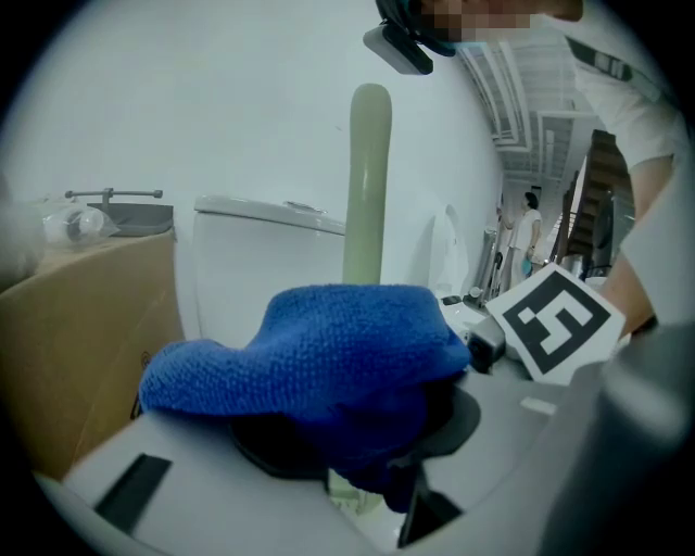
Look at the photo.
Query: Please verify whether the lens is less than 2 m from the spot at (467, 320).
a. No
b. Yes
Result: b. Yes
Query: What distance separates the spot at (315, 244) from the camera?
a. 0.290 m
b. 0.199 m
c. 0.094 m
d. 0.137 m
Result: a. 0.290 m
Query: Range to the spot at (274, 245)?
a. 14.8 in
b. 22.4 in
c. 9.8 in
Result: c. 9.8 in
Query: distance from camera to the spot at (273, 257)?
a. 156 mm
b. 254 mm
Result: b. 254 mm
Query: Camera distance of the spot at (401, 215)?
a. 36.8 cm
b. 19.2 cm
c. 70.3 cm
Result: c. 70.3 cm
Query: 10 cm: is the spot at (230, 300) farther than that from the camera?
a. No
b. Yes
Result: b. Yes
